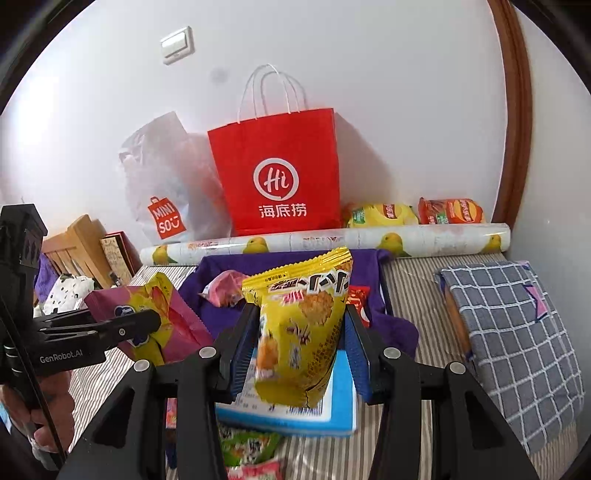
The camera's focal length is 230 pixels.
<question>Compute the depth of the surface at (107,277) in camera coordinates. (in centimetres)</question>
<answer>Roughly 70.7 centimetres</answer>
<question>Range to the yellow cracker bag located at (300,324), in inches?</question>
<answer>Roughly 3.9 inches</answer>
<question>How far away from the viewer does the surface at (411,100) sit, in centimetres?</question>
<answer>Roughly 36.2 centimetres</answer>
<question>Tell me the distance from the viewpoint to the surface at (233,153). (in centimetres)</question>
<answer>Roughly 37.4 centimetres</answer>
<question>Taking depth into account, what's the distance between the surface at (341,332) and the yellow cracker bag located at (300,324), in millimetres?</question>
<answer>Roughly 28 millimetres</answer>
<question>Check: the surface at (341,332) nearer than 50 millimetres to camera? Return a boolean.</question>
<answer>False</answer>
